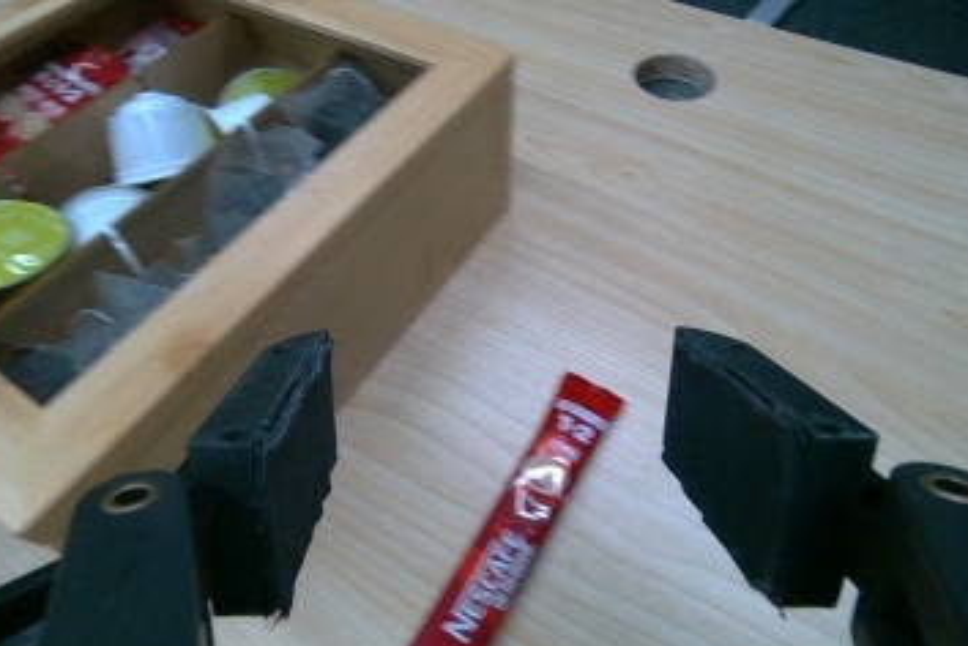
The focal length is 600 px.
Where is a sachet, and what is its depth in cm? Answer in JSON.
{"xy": [518, 529], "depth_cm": 20.8}
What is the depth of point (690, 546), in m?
0.212
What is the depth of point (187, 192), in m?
0.228
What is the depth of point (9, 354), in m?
0.196
